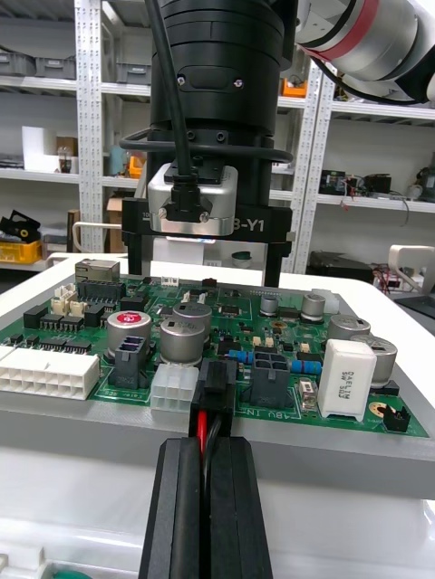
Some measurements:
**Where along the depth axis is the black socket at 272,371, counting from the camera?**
around 12.9 cm

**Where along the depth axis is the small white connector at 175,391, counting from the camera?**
around 12.0 cm

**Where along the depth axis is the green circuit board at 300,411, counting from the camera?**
around 12.7 cm

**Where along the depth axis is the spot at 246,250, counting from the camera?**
around 298.4 cm

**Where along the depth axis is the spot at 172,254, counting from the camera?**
around 257.2 cm

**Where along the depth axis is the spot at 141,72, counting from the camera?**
around 212.7 cm

